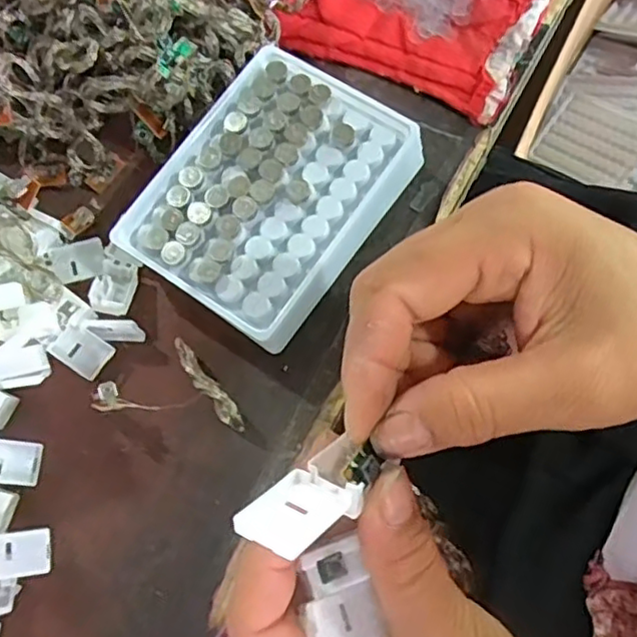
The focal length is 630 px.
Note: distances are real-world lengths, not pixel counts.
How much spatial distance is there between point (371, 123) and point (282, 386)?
136mm

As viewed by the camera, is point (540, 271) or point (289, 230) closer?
point (540, 271)

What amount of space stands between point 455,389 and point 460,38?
0.830 ft

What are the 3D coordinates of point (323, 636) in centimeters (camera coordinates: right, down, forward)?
(0.1, 9.0, 17.9)

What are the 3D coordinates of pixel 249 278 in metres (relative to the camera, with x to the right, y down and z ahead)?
(-0.032, -0.018, 0.295)

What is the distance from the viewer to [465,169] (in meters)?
0.336

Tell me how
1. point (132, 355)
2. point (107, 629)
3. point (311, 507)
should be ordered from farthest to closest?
point (132, 355) → point (107, 629) → point (311, 507)

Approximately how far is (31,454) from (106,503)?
0.042 metres

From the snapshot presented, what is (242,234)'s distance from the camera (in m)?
0.302

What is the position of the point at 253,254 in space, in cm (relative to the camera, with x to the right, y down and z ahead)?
(-3.0, -3.0, 29.6)

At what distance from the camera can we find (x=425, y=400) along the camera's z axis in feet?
0.583

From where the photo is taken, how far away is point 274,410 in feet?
1.003

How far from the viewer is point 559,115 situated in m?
0.787

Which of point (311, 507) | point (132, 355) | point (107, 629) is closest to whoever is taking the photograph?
point (311, 507)

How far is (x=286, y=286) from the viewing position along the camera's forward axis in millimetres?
292

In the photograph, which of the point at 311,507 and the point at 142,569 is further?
the point at 142,569

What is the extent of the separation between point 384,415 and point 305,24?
0.882 feet

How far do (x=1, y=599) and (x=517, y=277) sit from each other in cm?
26.6

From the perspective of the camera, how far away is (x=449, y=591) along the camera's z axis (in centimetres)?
18.3

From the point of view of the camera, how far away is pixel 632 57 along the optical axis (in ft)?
2.619

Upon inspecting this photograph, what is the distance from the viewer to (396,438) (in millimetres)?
180

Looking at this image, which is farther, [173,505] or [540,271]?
[173,505]

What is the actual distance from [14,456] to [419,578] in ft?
0.670
